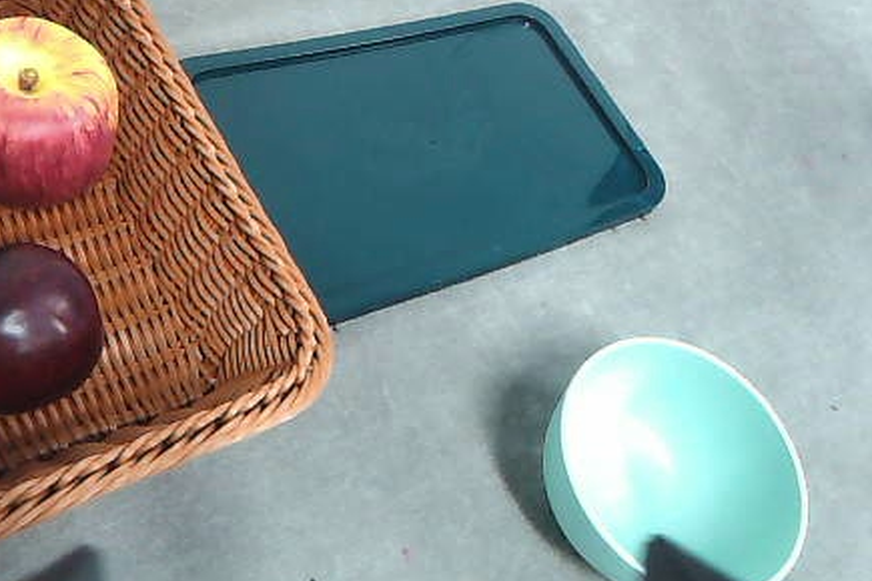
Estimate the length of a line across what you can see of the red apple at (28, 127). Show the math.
Physical size ≈ 7.2 cm
Edge pixels: (28, 19), (28, 205)
Size in pixels = 205 - 19 = 186 px
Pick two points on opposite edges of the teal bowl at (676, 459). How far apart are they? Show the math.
Physical size ≈ 11.7 cm
Edge pixels: (542, 459), (800, 467)
Size in pixels = sqrt((800 - 542)^2 + (467 - 459)^2) = 258 px
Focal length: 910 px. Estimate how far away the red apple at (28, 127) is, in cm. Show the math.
Depth = focal length * physical size / size in pixels = 910 * 7.2 / 186 = 35.2 cm
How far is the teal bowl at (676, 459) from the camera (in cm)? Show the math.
Depth = focal length * physical size / size in pixels = 910 * 11.7 / 258 = 41.3 cm
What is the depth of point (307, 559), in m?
0.38
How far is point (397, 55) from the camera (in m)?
0.53
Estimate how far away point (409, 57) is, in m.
0.53
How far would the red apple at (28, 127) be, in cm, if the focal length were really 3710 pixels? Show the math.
Depth = focal length * physical size / size in pixels = 3710 * 7.2 / 186 = 143.6 cm
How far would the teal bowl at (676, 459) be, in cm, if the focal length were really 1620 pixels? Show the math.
Depth = focal length * physical size / size in pixels = 1620 * 11.7 / 258 = 73.5 cm
